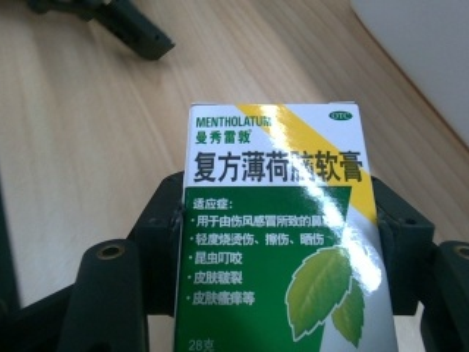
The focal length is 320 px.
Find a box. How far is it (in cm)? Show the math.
Location: (282, 279)
Edge pixels: (182, 228), (376, 226)
Size in the image = sqrt((376 - 182)**2 + (228 - 226)**2) = 194 px
Actual size ~ 4.6 cm
Depth = focal length * actual size / size in the image = 320 * 4.6 / 194 = 7.6 cm
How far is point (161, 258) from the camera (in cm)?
7.3
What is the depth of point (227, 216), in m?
0.08
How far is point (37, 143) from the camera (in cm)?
18.3
